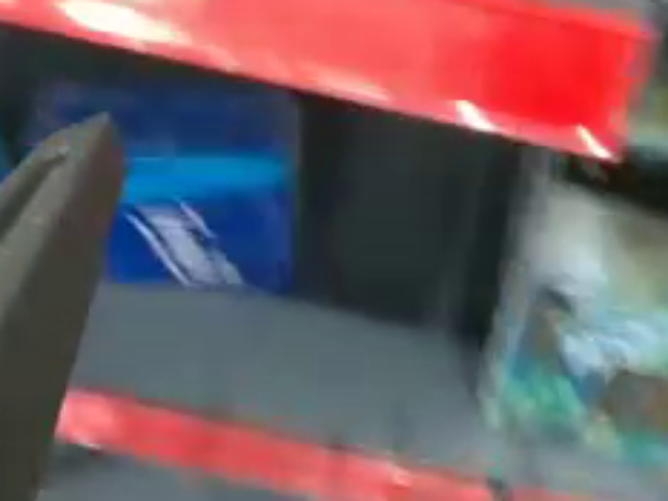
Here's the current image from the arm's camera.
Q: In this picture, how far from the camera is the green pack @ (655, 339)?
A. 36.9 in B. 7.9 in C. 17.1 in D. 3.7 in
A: C
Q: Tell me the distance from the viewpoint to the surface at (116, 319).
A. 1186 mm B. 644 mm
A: B
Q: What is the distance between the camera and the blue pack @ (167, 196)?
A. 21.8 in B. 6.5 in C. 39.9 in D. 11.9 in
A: A
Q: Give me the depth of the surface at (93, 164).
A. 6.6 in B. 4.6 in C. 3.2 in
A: B
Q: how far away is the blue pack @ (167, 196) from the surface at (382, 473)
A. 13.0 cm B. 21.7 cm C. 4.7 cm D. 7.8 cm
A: B
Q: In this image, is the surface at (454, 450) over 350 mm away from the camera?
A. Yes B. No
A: A
